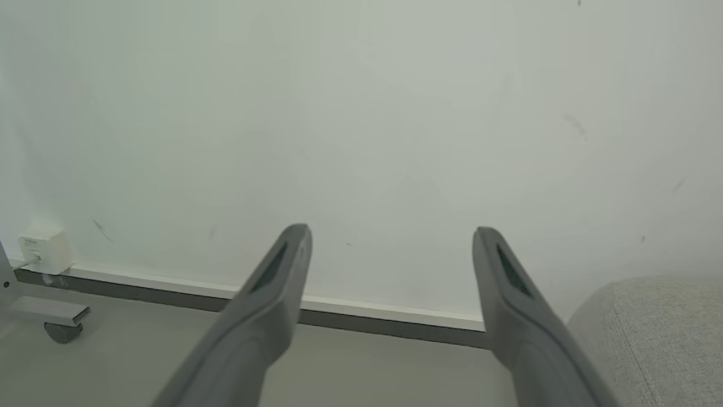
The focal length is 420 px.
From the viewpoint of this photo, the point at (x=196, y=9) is 653 millimeters away.
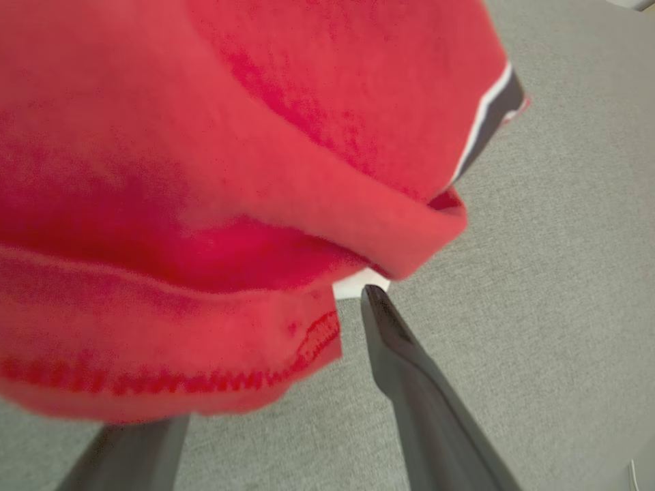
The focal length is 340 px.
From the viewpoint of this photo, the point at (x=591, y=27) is 289 millimeters away.
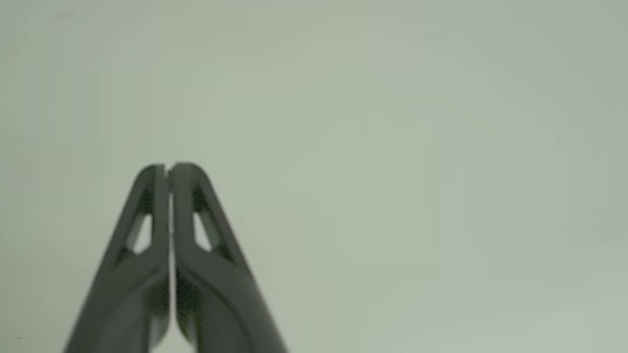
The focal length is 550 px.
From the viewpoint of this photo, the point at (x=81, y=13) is 572 millimeters away.
